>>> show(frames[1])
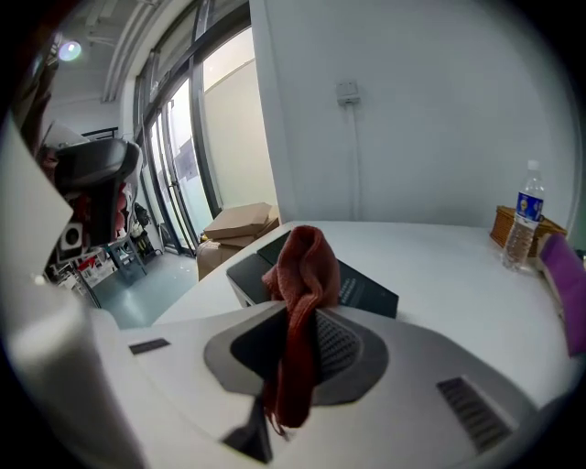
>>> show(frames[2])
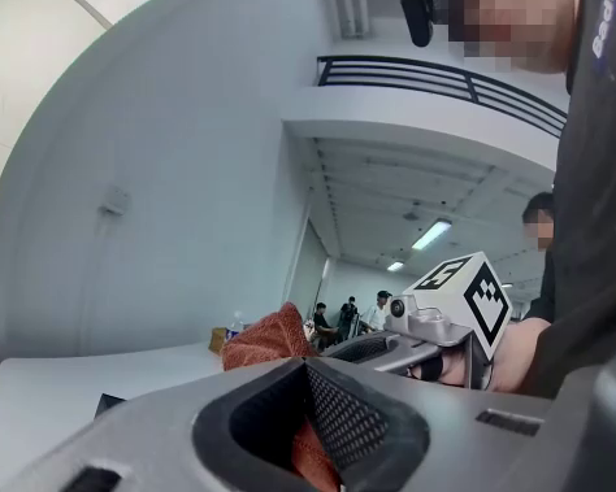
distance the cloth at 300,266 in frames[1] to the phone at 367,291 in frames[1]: 4.0 inches
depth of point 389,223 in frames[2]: 125.8 inches
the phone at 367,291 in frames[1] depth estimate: 5.8 inches
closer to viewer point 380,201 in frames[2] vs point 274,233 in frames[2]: point 274,233 in frames[2]
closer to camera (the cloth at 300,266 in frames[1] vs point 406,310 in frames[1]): the cloth at 300,266 in frames[1]
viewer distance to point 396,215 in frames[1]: 19.2 inches
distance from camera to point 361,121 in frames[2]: 50.6 inches
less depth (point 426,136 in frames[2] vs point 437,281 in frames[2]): point 437,281 in frames[2]
